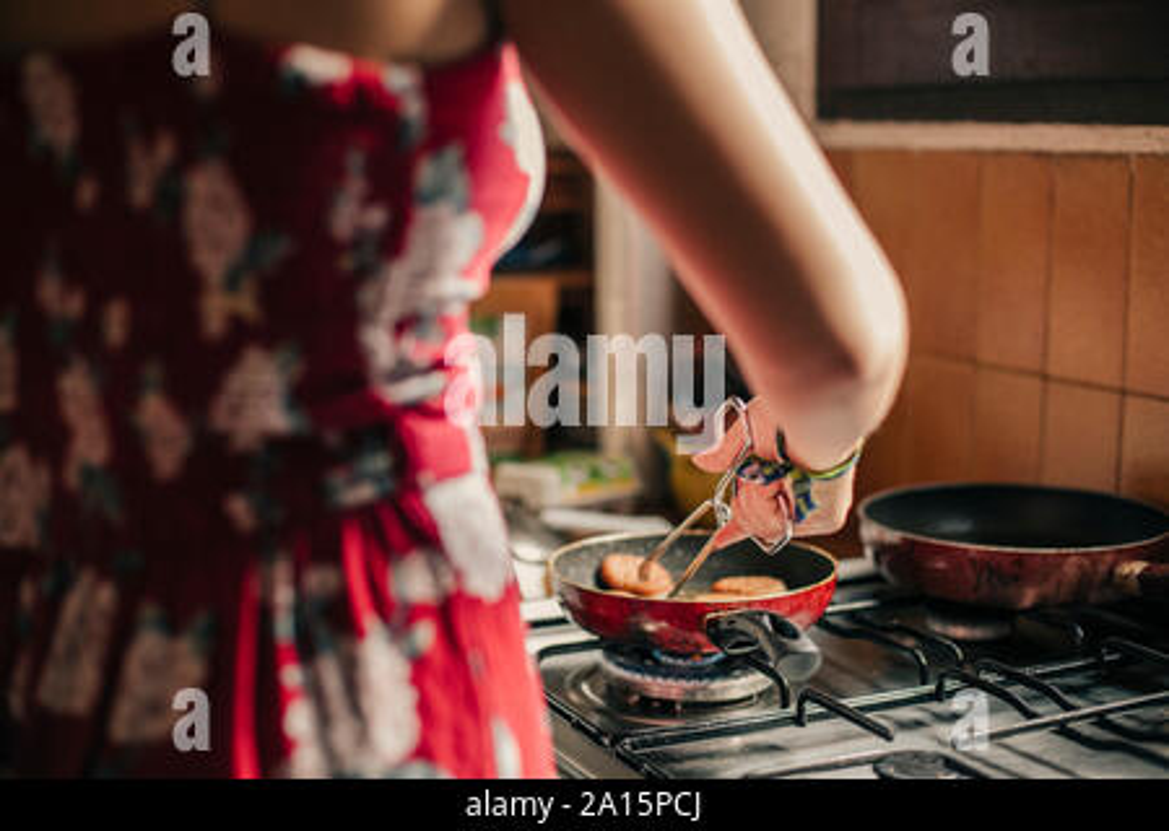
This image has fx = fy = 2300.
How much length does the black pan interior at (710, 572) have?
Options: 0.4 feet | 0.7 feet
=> 0.7 feet
